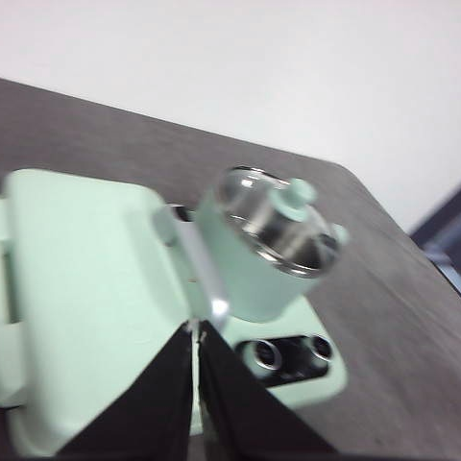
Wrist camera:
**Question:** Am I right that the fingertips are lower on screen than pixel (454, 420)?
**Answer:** No.

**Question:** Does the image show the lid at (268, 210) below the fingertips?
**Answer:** No.

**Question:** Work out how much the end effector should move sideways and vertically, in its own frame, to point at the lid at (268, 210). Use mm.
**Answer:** Move 75 mm right and 68 mm down.

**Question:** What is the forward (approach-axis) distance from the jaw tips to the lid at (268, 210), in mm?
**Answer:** About 327 mm, forward only.

